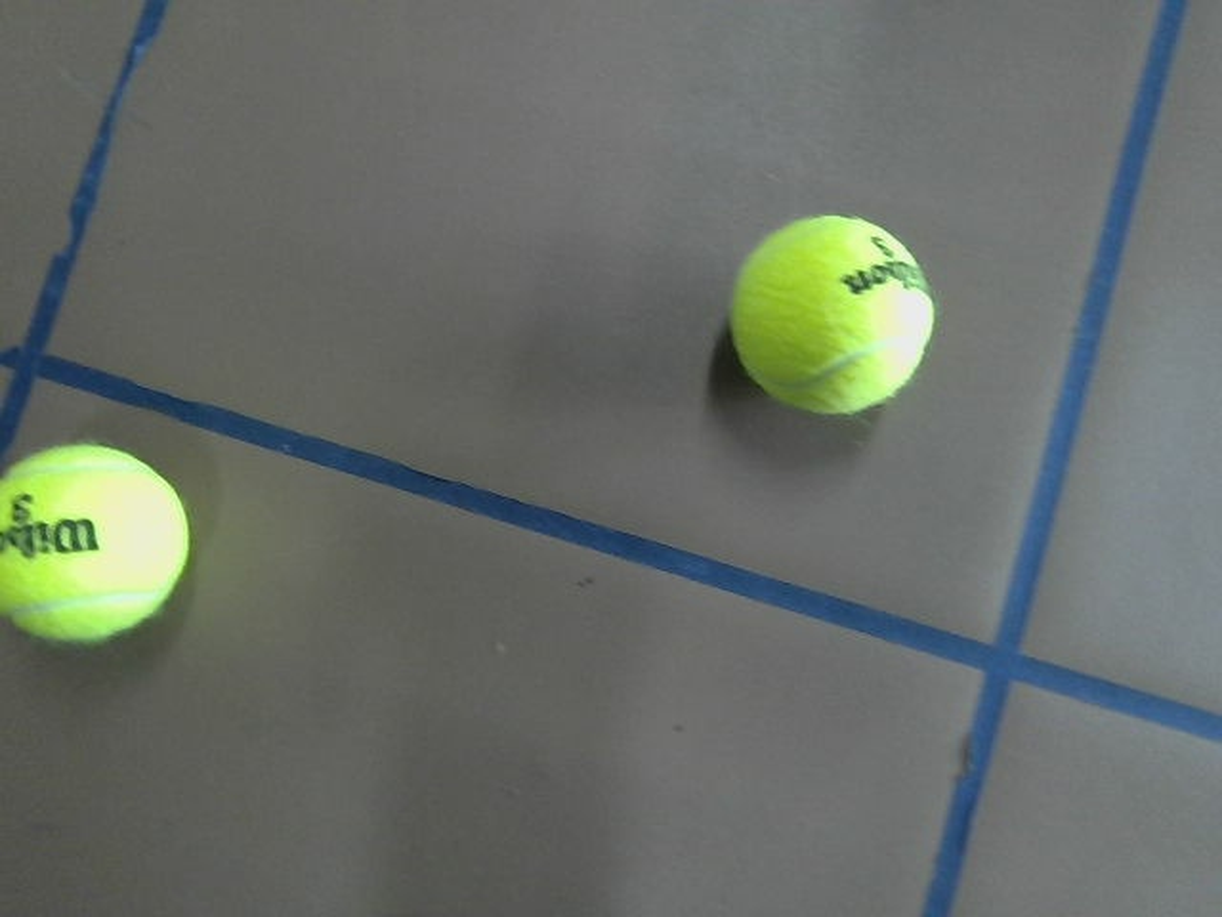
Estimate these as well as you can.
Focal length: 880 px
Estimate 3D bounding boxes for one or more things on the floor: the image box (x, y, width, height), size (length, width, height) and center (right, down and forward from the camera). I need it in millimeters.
1. yellow tennis ball: [731, 216, 203, 199], [65, 62, 64], [74, -46, 315] mm

